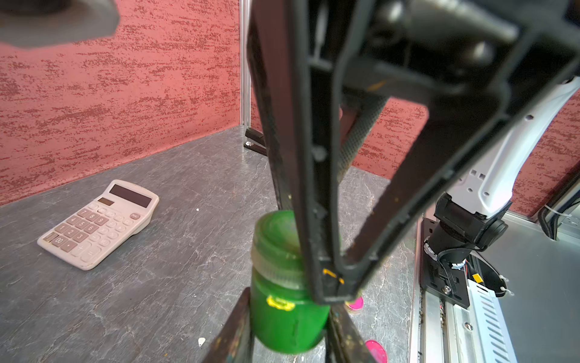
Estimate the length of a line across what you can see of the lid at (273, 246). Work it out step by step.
Physical span ≈ 2.7 cm
Edge pixels: (268, 213), (281, 286)
Span in pixels = √((281 - 268)² + (286 - 213)²) = 74 px
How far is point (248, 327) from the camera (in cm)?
7.9
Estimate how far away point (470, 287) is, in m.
0.360
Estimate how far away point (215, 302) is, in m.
0.294
